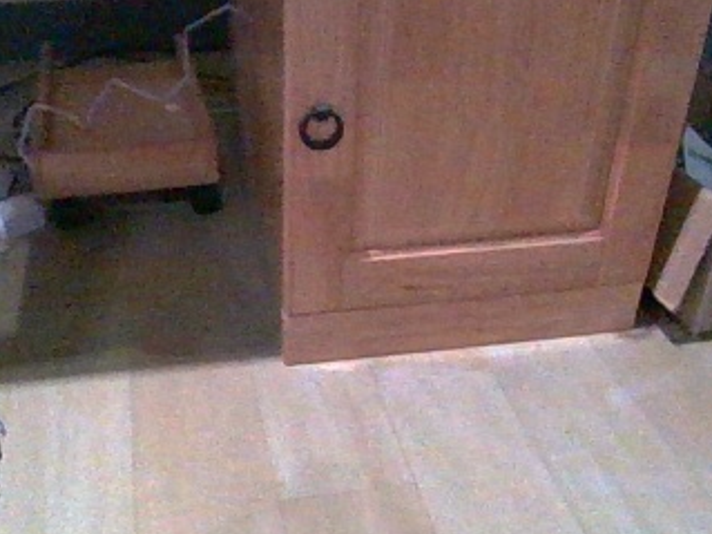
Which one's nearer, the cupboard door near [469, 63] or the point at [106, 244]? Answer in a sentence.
Of the point at [106, 244] and the cupboard door near [469, 63], the one nearer the lens is the cupboard door near [469, 63].
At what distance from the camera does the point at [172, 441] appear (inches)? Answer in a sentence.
Measured from the camera, the point at [172, 441] is 34.8 in away.
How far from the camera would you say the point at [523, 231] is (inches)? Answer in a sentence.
The distance between the lens and the point at [523, 231] is 36.8 in.
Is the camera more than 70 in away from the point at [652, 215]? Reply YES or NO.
NO
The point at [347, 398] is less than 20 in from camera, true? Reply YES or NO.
NO
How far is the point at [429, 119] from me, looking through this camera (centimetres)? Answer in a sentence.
The point at [429, 119] appears at a camera distance of 84.6 cm.
